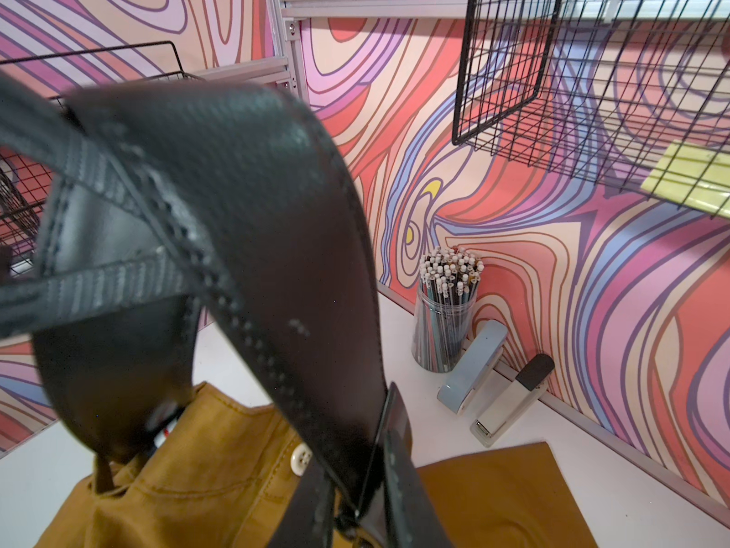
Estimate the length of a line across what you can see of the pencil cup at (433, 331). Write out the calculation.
Actual span ≈ 7.6 cm
Edges: (415, 330), (465, 334)
Apparent span = √((465 − 415)² + (334 − 330)²) = 50 px
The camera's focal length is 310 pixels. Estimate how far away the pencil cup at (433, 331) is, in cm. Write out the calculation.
Distance = focal length × actual span ÷ apparent span = 310 × 7.6 ÷ 50 = 47.1 cm
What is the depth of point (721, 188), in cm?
14.3
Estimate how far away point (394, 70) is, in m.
0.45
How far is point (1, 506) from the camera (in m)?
0.40
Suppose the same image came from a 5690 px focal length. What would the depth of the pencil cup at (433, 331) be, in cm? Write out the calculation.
Distance = focal length × actual span ÷ apparent span = 5690 × 7.6 ÷ 50 = 864.9 cm
